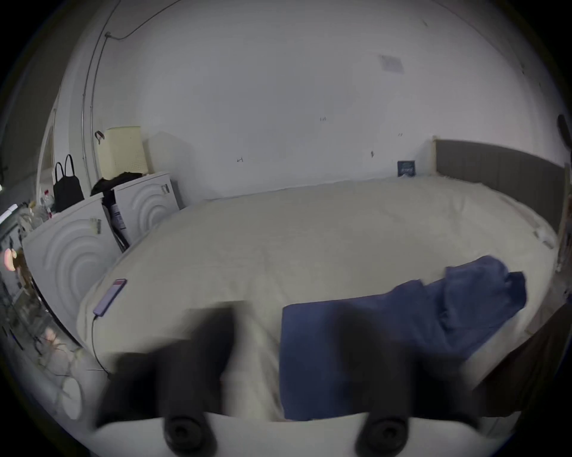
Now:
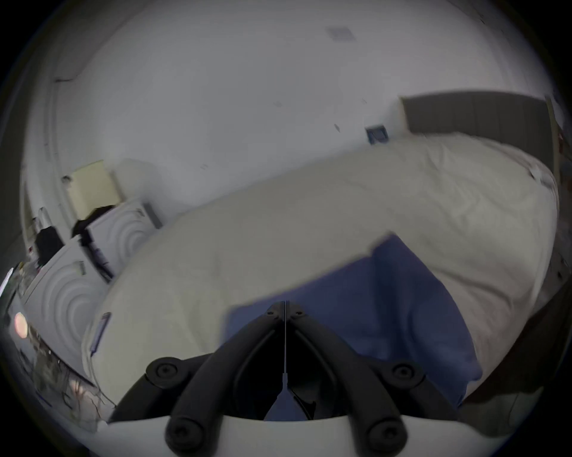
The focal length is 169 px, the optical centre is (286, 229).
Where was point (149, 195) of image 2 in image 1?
[179, 174]
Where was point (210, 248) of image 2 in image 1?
[260, 240]
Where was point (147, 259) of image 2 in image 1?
[176, 236]
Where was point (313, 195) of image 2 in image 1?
[357, 214]
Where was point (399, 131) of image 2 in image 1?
[427, 170]
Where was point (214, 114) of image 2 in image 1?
[262, 113]
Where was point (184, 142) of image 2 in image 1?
[227, 132]
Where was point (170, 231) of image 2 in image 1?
[201, 214]
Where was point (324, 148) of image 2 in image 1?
[357, 171]
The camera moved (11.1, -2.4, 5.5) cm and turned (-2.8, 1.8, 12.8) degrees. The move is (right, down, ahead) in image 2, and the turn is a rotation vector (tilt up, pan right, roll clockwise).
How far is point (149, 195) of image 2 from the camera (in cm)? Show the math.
Match in image 1: (179, 174)
Lens distortion: too large to triangulate
Depth ~ 113.5 cm
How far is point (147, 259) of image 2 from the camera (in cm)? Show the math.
Match in image 1: (176, 236)
Lens distortion: too large to triangulate
Depth ~ 53.4 cm
